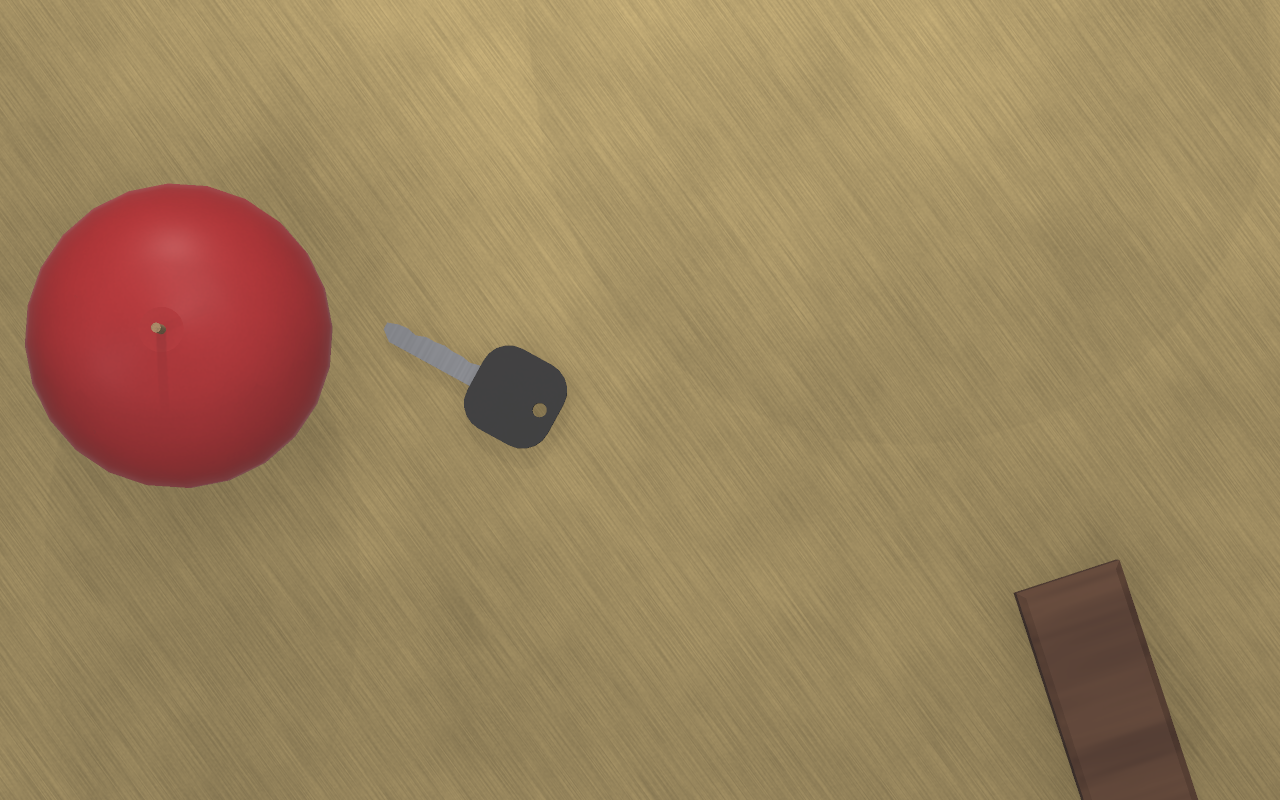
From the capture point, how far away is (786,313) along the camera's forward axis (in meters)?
1.033

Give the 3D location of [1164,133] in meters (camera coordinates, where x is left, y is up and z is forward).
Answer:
(-0.147, 0.075, 1.034)

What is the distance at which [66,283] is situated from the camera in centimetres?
96.8

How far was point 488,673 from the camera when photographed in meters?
1.030

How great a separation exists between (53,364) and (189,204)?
0.181ft

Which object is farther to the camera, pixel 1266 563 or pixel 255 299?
pixel 1266 563

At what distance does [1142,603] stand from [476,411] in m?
0.193

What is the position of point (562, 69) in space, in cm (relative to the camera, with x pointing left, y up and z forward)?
(2.2, 9.2, 103.5)

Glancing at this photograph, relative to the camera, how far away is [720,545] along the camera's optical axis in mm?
1031

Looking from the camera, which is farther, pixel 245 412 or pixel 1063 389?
pixel 1063 389

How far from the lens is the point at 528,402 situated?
1029 mm

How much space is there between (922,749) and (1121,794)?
0.185 ft

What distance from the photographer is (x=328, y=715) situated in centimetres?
103.0

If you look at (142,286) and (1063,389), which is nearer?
(142,286)

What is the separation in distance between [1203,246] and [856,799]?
182 millimetres

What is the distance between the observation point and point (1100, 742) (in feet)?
3.338

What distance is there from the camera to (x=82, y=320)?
0.962 meters
